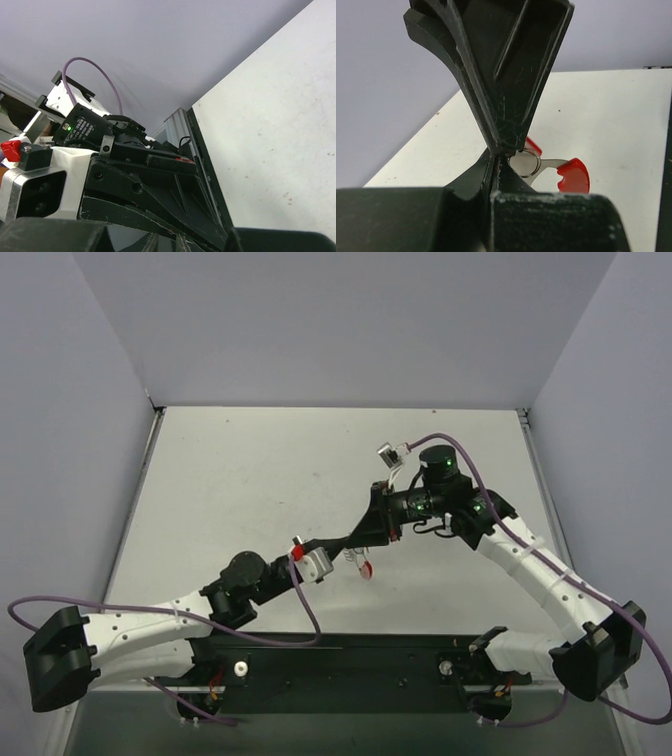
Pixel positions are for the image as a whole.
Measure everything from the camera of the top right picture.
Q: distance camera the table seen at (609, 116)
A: The camera is 47.6 centimeters from the table seen at (609, 116).
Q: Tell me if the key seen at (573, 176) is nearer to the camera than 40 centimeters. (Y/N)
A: Y
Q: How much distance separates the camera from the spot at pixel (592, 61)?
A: Roughly 67.1 centimeters.
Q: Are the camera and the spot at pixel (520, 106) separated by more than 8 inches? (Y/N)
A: N
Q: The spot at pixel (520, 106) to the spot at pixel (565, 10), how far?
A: Close to 5.6 centimeters.
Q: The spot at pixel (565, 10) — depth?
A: Somewhere near 10.5 centimeters.
